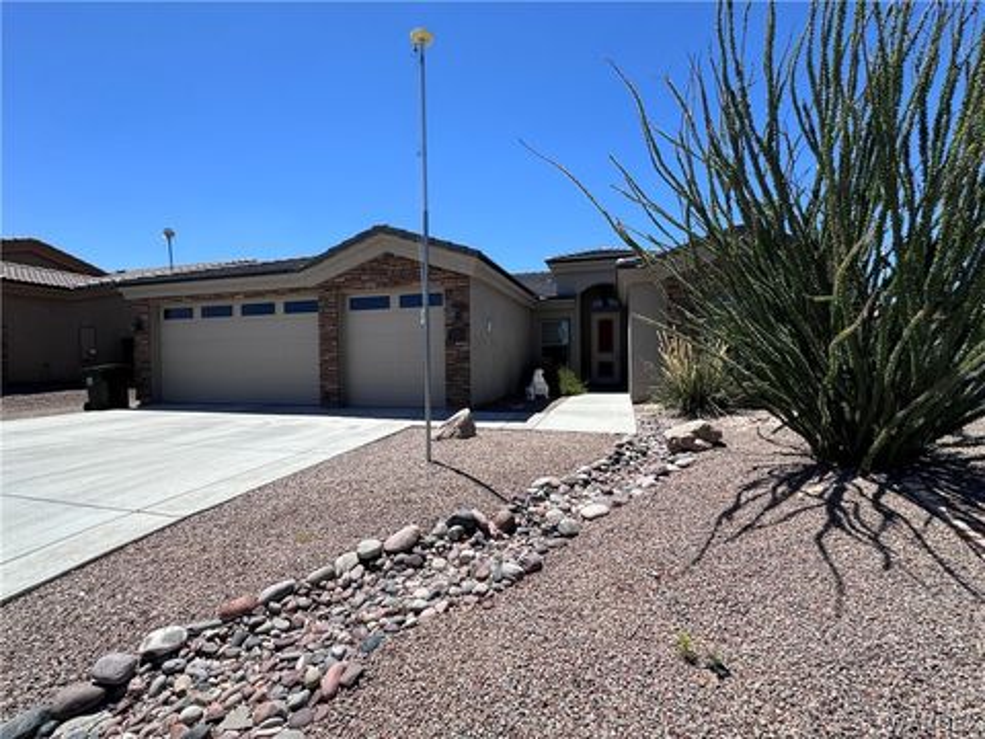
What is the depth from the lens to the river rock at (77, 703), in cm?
253.7
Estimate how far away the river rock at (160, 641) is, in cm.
290.0
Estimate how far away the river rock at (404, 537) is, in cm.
393.9
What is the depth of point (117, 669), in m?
2.701
